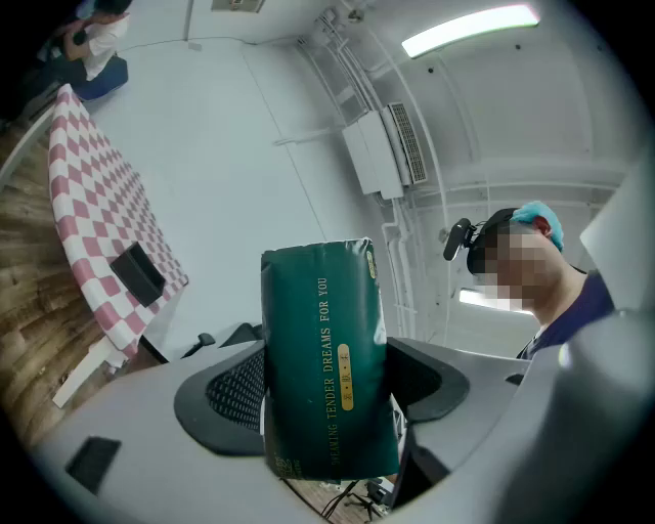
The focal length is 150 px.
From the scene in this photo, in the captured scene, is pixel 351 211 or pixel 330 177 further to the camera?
pixel 351 211

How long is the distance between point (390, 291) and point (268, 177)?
259.5cm

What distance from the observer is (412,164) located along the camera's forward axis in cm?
130.8

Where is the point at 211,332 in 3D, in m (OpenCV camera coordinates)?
(-1.031, 0.617, 1.122)

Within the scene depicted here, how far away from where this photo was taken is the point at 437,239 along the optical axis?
6.399 ft

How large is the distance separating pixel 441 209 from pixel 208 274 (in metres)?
2.706

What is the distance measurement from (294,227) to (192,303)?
1.170m

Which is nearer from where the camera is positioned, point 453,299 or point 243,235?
point 243,235

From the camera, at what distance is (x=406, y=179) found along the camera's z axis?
55.96 inches

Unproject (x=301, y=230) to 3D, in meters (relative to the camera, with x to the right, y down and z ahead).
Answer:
(-0.270, -0.344, 1.601)

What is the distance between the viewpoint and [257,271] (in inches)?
53.57

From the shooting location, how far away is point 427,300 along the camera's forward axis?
8.036 feet

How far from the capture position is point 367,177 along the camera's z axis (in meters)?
1.695

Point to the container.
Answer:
(136, 273)

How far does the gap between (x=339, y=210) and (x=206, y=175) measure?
1.472 metres

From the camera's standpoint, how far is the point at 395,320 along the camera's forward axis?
291.8 cm

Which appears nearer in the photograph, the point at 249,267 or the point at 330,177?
the point at 249,267

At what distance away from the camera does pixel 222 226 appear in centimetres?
113.3

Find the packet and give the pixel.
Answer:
(325, 358)
